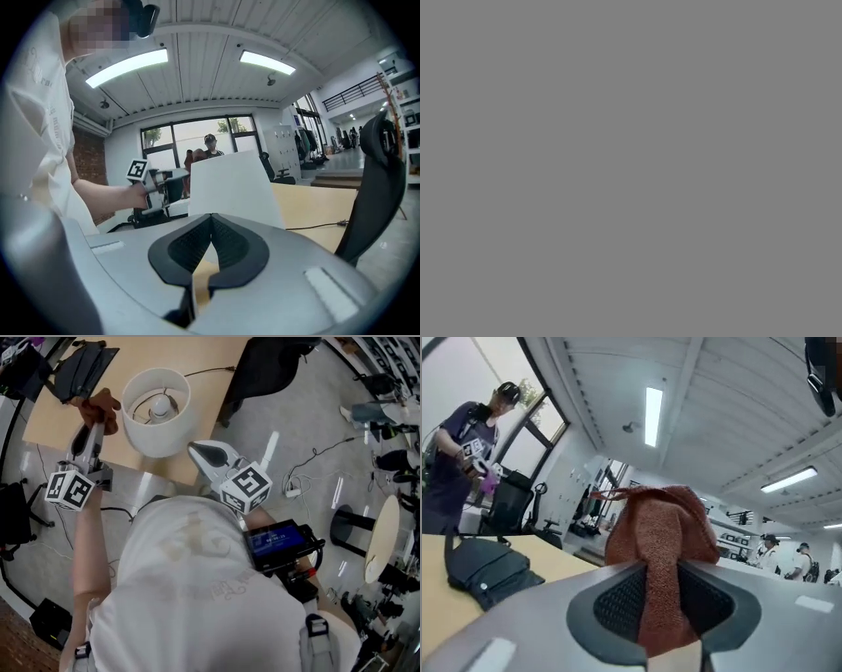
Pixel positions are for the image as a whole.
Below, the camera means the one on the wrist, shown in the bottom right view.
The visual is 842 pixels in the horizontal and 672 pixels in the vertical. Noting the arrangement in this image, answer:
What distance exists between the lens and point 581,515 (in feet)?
12.40

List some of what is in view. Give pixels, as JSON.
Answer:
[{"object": "cloth", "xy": [661, 551]}]

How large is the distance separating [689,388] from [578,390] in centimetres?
193.6

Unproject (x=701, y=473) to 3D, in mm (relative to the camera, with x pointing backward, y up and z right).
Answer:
(-3180, 777, 1738)

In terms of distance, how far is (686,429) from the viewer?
6.682ft

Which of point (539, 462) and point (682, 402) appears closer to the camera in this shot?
point (682, 402)

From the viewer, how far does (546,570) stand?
0.64 m

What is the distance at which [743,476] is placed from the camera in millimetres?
2433

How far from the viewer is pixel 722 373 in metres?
0.91

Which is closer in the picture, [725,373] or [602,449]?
[725,373]

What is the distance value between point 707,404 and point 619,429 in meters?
1.96

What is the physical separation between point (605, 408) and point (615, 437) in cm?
92.0

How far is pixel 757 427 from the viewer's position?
1256 millimetres

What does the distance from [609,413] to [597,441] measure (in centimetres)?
120.1

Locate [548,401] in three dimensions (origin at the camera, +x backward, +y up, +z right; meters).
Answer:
(-2.012, 1.775, -1.575)

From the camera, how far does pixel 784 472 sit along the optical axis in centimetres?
159.2

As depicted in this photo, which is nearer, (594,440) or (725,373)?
(725,373)

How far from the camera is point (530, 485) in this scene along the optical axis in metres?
1.67
